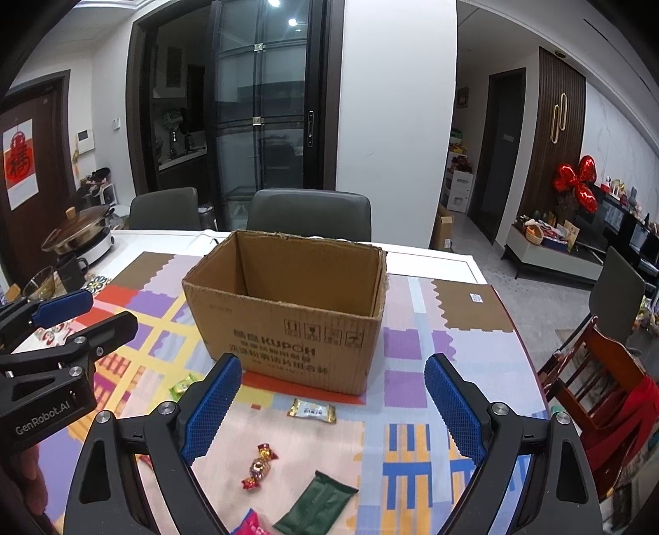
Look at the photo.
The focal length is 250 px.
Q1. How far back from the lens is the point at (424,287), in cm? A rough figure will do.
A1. roughly 54 centimetres

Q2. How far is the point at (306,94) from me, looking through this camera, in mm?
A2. roughly 1134 millimetres

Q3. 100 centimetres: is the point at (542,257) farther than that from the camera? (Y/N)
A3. Y

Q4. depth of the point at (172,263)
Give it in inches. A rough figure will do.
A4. roughly 23 inches

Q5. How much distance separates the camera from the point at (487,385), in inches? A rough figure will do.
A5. roughly 13 inches

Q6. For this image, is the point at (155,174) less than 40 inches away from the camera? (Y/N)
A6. N

